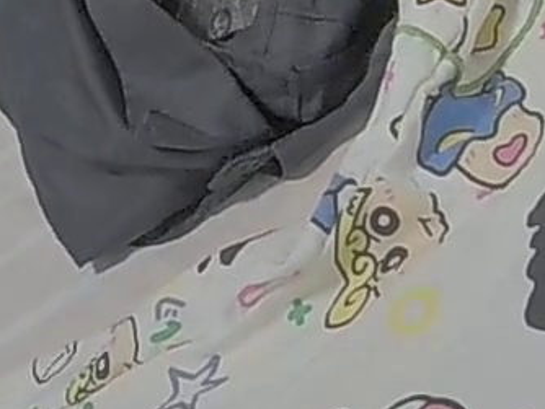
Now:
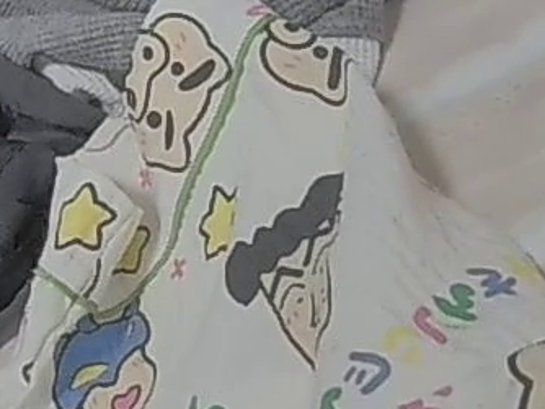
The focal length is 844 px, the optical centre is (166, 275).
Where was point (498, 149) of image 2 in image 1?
out of view
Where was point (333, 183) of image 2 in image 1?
out of view
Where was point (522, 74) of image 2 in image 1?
out of view
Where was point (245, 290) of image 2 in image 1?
out of view
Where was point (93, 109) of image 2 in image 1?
out of view
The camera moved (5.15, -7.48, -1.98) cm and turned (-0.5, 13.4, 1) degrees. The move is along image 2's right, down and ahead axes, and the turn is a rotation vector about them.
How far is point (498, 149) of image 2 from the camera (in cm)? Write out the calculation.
Match in image 1: out of view, so can't triangulate
Depth ≈ 22.1 cm
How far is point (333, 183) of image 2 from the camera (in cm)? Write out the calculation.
Match in image 1: out of view, so can't triangulate
Depth ≈ 22.5 cm
